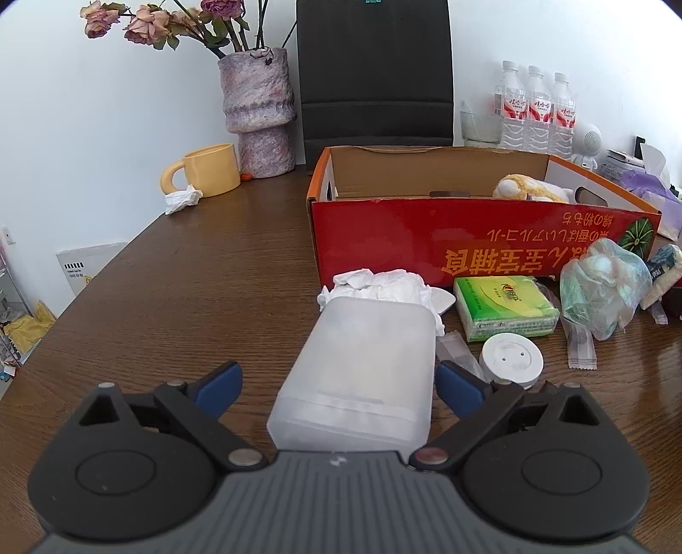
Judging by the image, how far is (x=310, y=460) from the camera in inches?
2.29

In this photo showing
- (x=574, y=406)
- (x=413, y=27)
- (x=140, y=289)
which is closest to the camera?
(x=574, y=406)

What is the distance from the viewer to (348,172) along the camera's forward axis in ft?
1.304

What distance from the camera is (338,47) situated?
41.1 cm

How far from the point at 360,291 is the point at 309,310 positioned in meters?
0.056

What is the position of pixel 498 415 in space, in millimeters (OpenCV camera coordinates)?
(42, 35, 73)

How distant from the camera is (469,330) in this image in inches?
7.33

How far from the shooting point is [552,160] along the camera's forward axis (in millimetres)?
360

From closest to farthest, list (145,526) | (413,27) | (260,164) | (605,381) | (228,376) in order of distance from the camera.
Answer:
(145,526) → (228,376) → (605,381) → (413,27) → (260,164)

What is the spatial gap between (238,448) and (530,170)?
1.586 ft

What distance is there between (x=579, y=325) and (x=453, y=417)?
117 millimetres

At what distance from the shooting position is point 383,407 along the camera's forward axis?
0.380ft

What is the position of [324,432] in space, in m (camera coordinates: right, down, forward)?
(-0.006, 0.055, 0.111)

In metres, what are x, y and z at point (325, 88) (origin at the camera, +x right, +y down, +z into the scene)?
(-0.024, -0.325, 0.452)

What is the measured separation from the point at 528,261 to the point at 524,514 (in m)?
0.213

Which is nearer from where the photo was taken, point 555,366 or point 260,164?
point 555,366

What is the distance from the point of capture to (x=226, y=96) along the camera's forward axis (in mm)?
463

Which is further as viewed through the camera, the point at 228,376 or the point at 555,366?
the point at 555,366

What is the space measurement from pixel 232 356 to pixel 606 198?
0.413 metres

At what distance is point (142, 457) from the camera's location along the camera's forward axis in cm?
5.0

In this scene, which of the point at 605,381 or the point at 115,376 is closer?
the point at 605,381

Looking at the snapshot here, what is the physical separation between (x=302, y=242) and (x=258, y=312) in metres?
0.111

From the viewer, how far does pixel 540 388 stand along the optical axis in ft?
0.501
